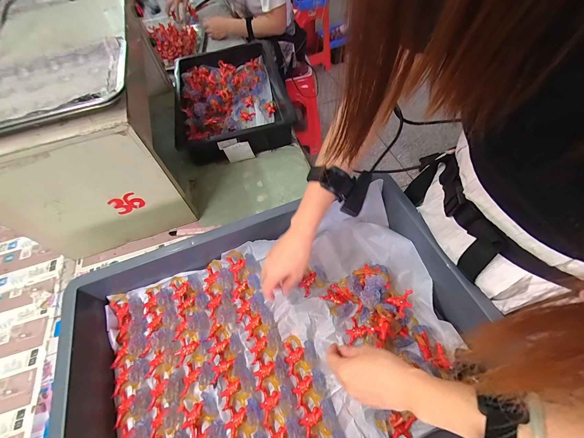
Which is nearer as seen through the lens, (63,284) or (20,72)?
(20,72)

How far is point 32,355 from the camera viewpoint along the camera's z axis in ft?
1.622

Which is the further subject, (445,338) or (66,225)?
(66,225)

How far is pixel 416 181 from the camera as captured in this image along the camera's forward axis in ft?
1.450

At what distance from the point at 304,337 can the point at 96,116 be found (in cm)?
48.5

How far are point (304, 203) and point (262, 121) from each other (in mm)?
514

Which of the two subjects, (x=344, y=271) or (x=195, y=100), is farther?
(x=195, y=100)

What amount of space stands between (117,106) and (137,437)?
1.613 ft

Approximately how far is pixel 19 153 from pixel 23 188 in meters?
0.072

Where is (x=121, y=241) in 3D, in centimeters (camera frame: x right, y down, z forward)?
(-40.1, 5.2, 60.6)

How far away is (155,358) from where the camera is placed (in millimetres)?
434

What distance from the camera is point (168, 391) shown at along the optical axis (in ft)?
1.319

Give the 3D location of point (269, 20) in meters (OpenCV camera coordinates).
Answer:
(-0.093, -0.813, 1.056)

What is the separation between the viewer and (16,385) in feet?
1.533

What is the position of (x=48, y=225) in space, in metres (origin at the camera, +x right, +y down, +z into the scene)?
(-0.466, 0.013, 0.495)

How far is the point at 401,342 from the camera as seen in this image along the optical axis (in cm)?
42.9

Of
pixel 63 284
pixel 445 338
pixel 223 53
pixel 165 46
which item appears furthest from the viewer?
pixel 165 46

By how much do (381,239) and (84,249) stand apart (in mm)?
646

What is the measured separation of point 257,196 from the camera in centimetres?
65.6

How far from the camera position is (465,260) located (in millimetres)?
356

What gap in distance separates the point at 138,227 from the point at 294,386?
46.5 centimetres

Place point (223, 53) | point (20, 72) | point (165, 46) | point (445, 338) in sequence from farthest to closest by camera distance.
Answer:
point (165, 46)
point (223, 53)
point (20, 72)
point (445, 338)

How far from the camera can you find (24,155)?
382 mm
